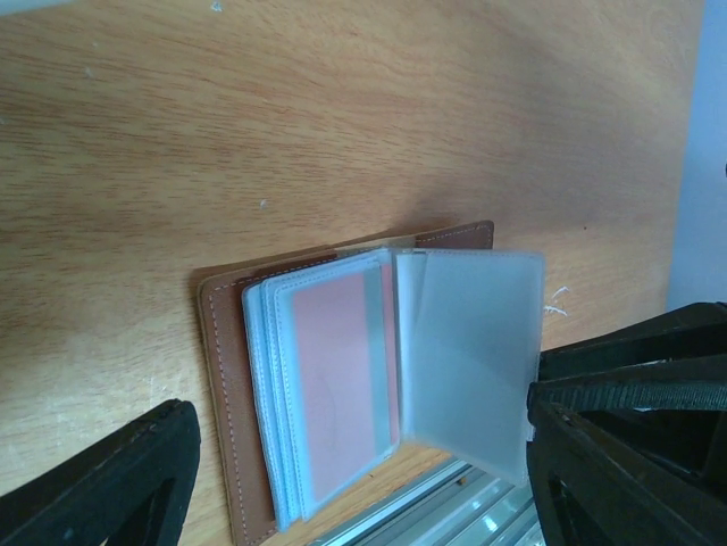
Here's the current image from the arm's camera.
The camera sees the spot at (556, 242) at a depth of 323 mm.
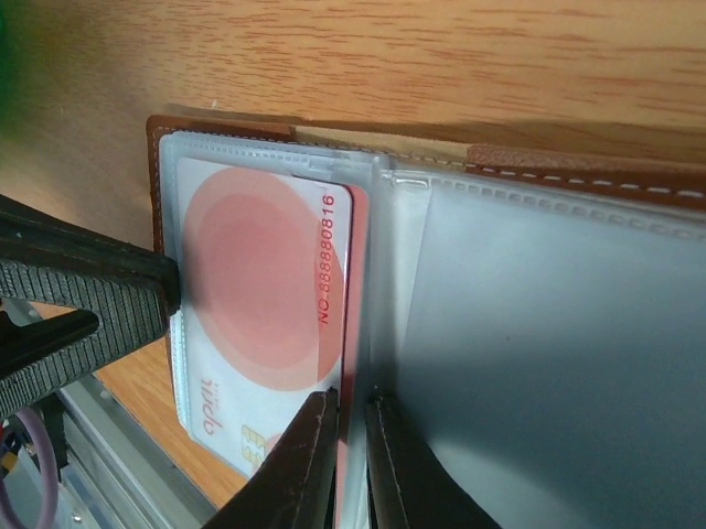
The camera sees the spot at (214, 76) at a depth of 111 mm.
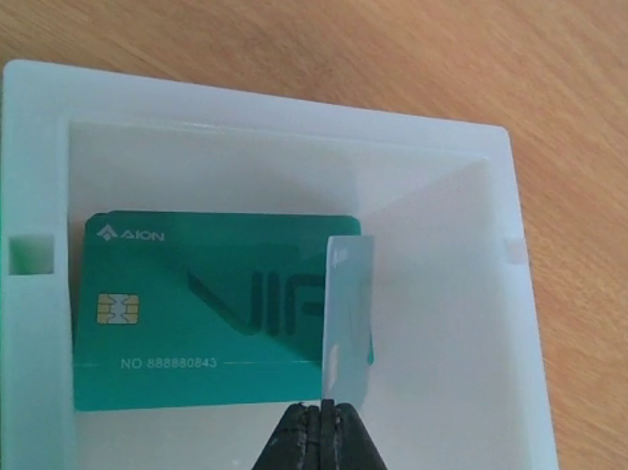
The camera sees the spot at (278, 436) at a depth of 79 mm.
